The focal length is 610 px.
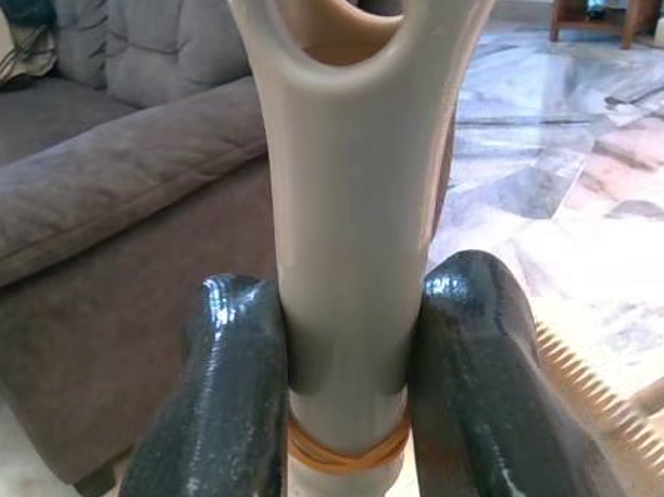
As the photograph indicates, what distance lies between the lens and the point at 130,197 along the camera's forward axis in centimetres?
76.5

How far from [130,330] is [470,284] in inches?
31.41

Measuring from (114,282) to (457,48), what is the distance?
0.784 metres

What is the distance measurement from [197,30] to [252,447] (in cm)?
104.4

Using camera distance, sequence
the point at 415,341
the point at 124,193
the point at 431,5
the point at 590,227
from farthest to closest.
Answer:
the point at 590,227 > the point at 124,193 > the point at 415,341 > the point at 431,5

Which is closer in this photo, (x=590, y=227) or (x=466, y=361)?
(x=466, y=361)

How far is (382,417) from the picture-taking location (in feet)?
0.322

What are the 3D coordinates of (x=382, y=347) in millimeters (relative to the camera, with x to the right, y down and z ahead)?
(7, 14, 88)

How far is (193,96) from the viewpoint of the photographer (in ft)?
2.949

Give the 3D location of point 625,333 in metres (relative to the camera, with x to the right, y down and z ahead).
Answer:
(0.527, 0.153, 1.121)

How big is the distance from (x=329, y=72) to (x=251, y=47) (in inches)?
0.41

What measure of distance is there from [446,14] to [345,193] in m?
0.021

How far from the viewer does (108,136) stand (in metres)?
0.822

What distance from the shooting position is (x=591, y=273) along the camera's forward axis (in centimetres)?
126.9

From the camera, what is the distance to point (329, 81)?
0.064 metres

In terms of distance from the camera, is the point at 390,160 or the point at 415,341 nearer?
the point at 390,160

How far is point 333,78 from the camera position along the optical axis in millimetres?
63

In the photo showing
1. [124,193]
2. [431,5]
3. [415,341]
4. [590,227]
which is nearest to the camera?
[431,5]

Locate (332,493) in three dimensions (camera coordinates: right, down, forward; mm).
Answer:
(0, 44, 109)

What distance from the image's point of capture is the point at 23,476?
1008 millimetres

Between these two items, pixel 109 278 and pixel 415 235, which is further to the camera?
pixel 109 278

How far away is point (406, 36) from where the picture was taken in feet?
0.204

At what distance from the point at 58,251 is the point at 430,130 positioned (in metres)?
0.733
